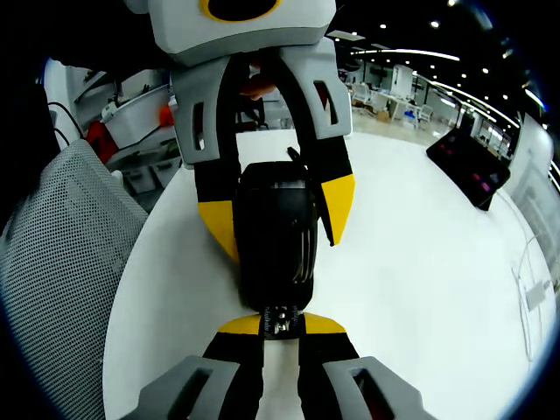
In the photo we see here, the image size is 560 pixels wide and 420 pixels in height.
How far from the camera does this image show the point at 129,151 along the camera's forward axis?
811mm

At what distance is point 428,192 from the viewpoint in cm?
22.9

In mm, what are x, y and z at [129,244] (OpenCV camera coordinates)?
(-206, 30, 187)

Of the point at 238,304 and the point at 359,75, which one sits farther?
the point at 359,75

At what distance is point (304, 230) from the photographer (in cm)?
9.3

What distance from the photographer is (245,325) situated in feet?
0.282

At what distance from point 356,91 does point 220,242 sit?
13.874 ft

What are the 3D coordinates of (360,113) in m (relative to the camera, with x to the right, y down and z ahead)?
(1.543, -2.132, 2.921)

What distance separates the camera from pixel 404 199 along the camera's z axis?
0.214 m

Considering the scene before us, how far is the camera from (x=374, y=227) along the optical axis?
18.1 cm

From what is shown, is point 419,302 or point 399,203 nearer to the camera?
point 419,302

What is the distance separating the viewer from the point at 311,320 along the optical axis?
0.094 metres

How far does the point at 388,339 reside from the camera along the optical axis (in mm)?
102

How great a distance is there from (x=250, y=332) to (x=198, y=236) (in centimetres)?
12.4

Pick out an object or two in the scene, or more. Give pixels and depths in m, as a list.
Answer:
- case [275,227]: 0.094 m

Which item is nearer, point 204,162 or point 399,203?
point 204,162

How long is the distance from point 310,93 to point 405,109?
4192 mm

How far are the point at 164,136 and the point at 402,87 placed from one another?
508.6cm
